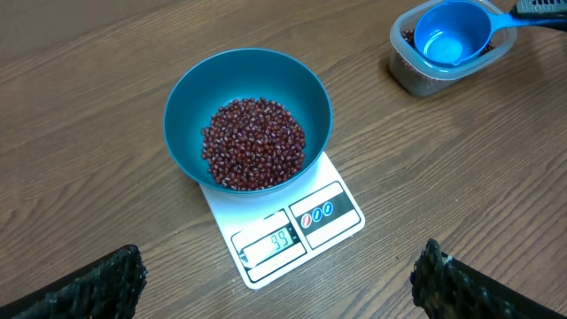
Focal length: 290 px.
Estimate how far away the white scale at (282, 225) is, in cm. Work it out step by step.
Physical size ≈ 15.4 cm
Edge pixels: (225, 240), (345, 183)
Size in pixels = √((345 − 225)² + (240 − 183)²) = 133 px
Depth = focal length × physical size ÷ size in pixels = 290 × 15.4 ÷ 133 = 33.6 cm
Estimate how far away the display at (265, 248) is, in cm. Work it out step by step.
Physical size ≈ 5.3 cm
Edge pixels: (247, 258), (290, 235)
Size in pixels = √((290 − 247)² + (258 − 235)²) = 49 px
Depth = focal length × physical size ÷ size in pixels = 290 × 5.3 ÷ 49 = 31.4 cm
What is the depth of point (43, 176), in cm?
36.7
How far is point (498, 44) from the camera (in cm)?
39.8
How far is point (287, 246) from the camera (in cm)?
32.0
